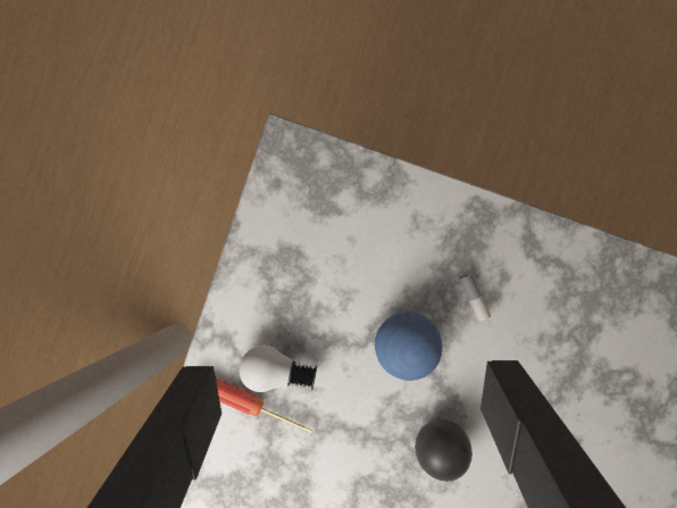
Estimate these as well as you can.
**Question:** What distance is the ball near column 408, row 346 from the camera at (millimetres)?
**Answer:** 353

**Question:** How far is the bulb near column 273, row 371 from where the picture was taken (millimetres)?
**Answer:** 379

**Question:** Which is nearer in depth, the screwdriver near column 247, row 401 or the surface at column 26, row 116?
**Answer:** screwdriver near column 247, row 401

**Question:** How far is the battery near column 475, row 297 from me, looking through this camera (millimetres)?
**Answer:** 402

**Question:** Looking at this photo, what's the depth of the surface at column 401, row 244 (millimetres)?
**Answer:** 416

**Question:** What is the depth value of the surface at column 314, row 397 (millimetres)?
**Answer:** 421

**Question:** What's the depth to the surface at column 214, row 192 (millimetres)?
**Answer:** 1107

